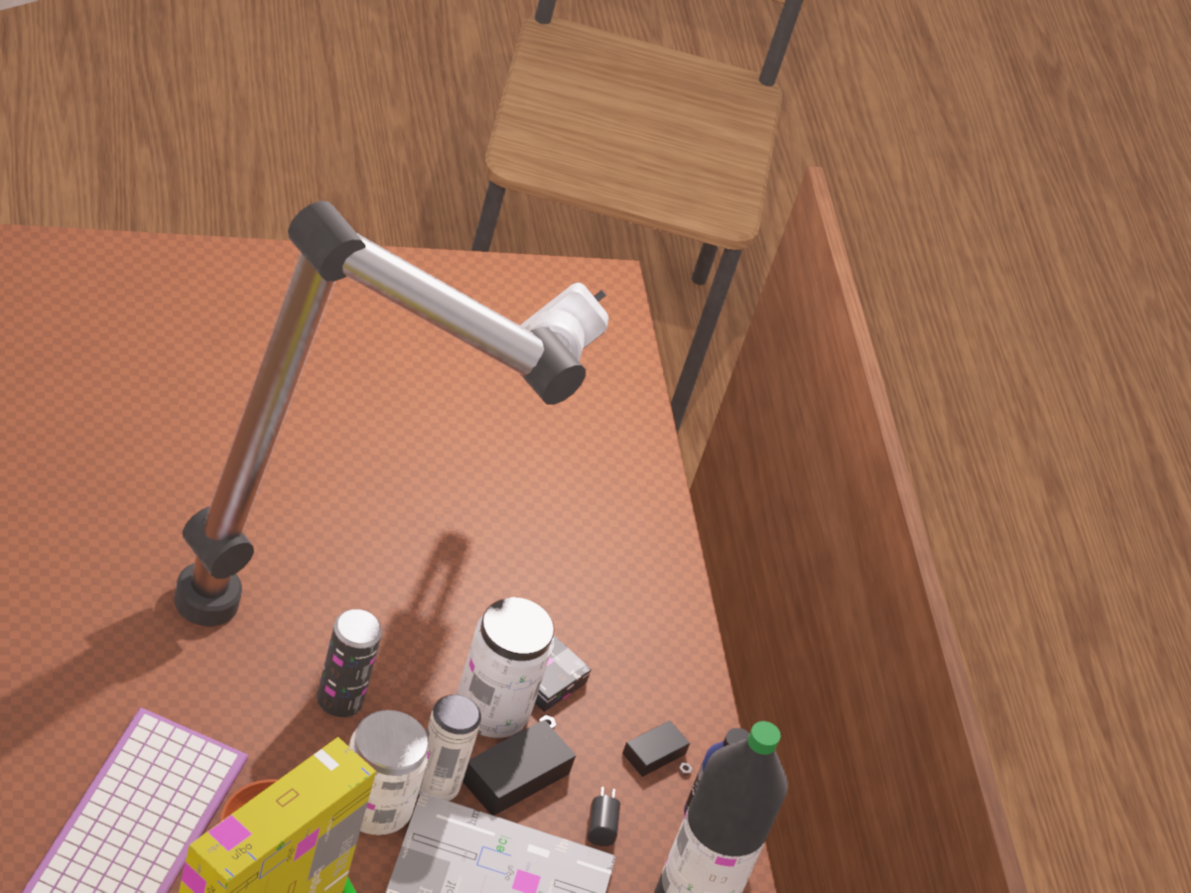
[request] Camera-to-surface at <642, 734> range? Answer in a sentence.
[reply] It's about 3.34 meters away.
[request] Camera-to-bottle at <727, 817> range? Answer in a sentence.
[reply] It's about 3.04 meters away.
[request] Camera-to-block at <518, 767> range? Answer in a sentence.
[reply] It's about 3.25 meters away.
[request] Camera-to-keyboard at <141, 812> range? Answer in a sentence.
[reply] It's about 3.13 meters away.
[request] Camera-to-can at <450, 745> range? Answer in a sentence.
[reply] It's about 3.16 meters away.
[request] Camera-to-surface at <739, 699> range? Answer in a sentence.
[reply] It's about 4.02 meters away.
